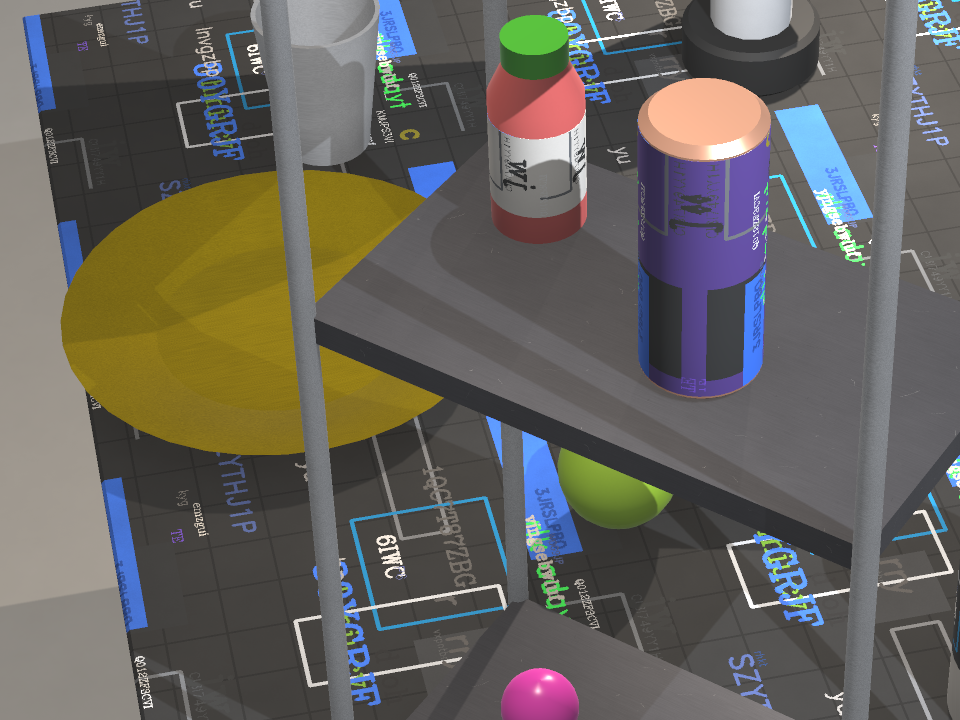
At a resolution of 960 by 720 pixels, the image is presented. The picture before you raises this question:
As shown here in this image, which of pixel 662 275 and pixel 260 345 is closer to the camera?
pixel 662 275

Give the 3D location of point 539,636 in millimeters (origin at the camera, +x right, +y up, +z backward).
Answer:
(31, -146, -1626)

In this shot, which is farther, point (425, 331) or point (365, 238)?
point (365, 238)

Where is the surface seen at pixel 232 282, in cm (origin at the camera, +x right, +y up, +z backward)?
(-15.0, 4.7, -187.2)

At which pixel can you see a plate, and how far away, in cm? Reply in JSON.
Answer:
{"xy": [222, 316], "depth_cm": 184.8}

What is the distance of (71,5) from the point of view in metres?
3.732

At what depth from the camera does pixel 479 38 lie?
2.061 metres

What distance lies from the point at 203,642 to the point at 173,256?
0.319 meters

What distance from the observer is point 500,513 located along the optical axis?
1718 millimetres

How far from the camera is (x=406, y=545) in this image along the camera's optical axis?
170.2 centimetres

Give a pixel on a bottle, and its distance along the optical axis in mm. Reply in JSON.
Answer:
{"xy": [536, 134], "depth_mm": 1340}

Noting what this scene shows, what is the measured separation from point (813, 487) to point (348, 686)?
335 millimetres

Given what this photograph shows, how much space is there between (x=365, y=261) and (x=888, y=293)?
31.5 cm

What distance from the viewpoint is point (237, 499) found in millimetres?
1734

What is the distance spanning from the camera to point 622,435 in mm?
1283

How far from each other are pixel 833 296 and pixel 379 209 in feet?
1.973

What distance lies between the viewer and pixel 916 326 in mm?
1329

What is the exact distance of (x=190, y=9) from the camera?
2.099 metres
